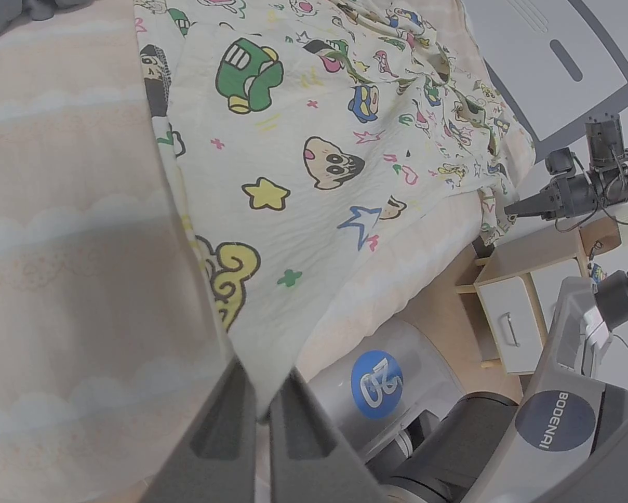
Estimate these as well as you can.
farthest of the point at (401, 48) and the point at (412, 443) = The point at (412, 443).
farthest of the point at (65, 37) and the point at (28, 272) = The point at (65, 37).
farthest of the point at (182, 20) and the point at (59, 368) = The point at (182, 20).
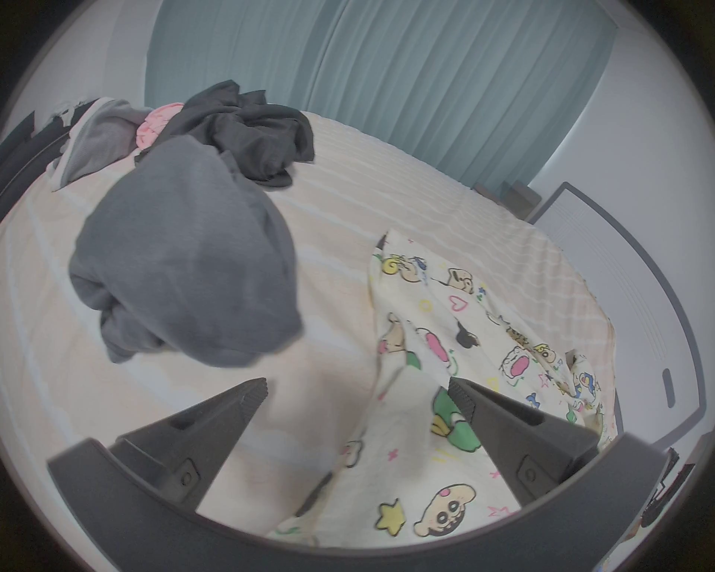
farthest of the point at (302, 212) and the point at (248, 297) = The point at (302, 212).
farthest of the point at (305, 345) and the point at (354, 158) = The point at (354, 158).
farthest of the point at (288, 272) and the point at (503, 197) = The point at (503, 197).
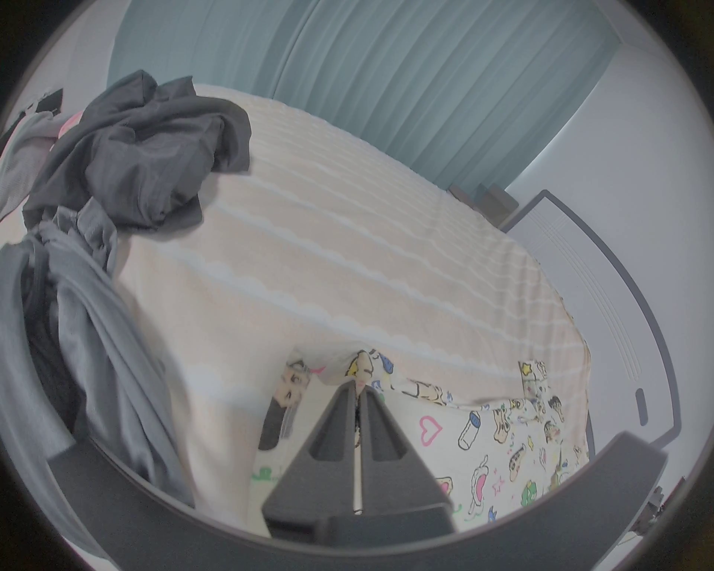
farthest of the point at (486, 212) and the point at (248, 437) = The point at (486, 212).
farthest of the point at (379, 213) and the point at (402, 138) = The point at (402, 138).
farthest of the point at (241, 206) and the point at (292, 205) = The point at (292, 205).
